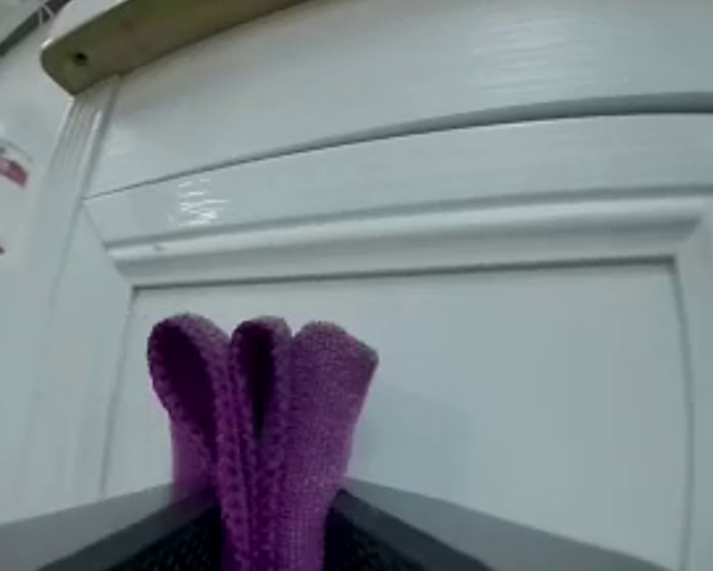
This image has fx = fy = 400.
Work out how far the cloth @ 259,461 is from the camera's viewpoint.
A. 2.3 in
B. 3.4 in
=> B.
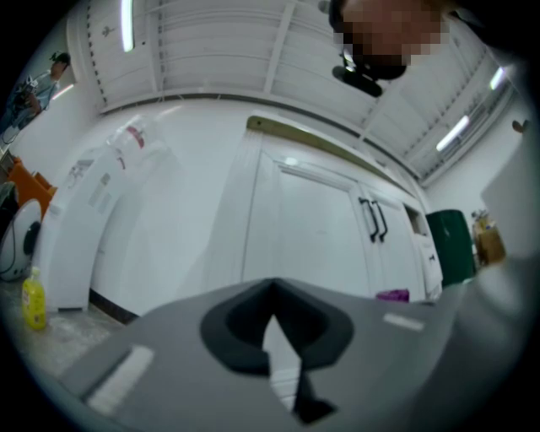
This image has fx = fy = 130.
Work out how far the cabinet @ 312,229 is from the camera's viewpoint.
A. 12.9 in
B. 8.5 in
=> B.
